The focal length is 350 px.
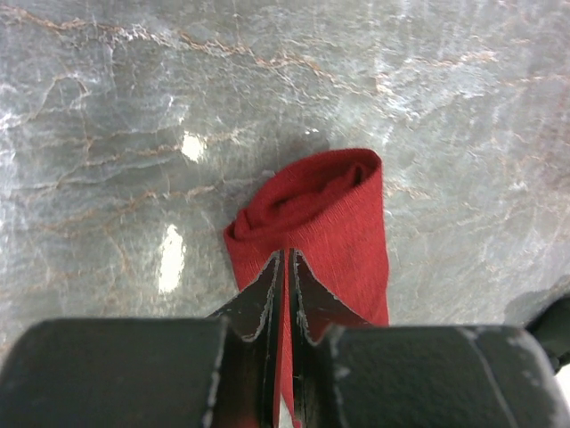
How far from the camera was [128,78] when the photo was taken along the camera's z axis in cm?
12.5

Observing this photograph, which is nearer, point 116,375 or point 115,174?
point 116,375

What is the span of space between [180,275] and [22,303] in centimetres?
6.2

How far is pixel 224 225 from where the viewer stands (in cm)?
17.0

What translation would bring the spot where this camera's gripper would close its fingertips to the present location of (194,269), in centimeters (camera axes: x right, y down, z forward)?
(-4.5, 0.8, 2.2)

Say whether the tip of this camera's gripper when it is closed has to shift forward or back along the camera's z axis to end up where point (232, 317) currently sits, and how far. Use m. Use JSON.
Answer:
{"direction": "back", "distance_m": 0.070}

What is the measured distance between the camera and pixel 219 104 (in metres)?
0.145

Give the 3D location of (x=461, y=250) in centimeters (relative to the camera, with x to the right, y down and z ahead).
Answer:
(14.8, 3.0, 30.0)

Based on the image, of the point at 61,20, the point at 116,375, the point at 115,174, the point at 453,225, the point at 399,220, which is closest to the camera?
the point at 116,375

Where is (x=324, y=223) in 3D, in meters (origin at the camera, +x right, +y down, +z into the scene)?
(0.016, 0.004, 0.168)

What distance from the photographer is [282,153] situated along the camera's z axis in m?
0.170

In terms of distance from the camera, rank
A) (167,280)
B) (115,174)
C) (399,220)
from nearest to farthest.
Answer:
(115,174) < (167,280) < (399,220)

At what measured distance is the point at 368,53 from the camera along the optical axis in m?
0.172

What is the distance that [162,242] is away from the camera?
157 mm

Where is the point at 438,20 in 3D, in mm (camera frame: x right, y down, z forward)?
(80, -105, 186)

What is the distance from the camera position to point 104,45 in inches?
4.62

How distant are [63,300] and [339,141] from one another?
148mm

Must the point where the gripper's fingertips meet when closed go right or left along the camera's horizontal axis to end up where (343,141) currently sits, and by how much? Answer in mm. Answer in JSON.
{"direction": "right", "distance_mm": 30}

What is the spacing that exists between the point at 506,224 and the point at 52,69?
1.165ft

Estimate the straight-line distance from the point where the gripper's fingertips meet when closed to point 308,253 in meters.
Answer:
0.024

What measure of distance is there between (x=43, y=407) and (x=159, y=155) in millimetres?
123

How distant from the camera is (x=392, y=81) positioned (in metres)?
0.187

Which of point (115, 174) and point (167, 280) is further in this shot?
point (167, 280)

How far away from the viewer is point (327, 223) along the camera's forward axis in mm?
169

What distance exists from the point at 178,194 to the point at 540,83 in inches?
10.85

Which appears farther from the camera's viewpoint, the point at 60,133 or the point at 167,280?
the point at 167,280

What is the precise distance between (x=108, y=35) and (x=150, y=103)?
0.025m
